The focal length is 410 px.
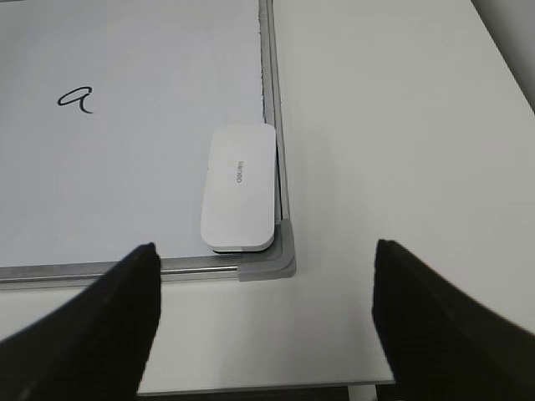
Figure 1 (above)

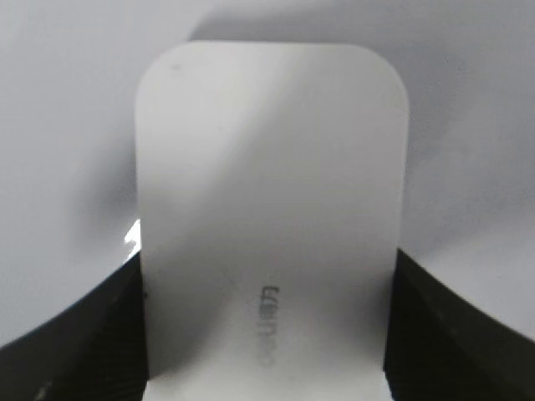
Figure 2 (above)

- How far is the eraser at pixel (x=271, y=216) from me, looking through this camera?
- Looking through the camera, the eraser at pixel (x=271, y=216) is about 3.8 inches away.
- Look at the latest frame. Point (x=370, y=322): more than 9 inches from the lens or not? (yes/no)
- No
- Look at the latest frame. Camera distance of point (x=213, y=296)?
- From where the picture was taken, point (x=213, y=296) is about 4.0 inches away.
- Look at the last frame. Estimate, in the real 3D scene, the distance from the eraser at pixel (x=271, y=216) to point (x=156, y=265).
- The 3D distance between the eraser at pixel (x=271, y=216) and point (x=156, y=265) comes to 1.2 inches.
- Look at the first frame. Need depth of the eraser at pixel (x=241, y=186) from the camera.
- Seen from the camera, the eraser at pixel (x=241, y=186) lies at a depth of 13.8 inches.
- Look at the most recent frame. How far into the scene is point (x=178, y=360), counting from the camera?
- The camera sees point (x=178, y=360) at a depth of 4.1 inches.
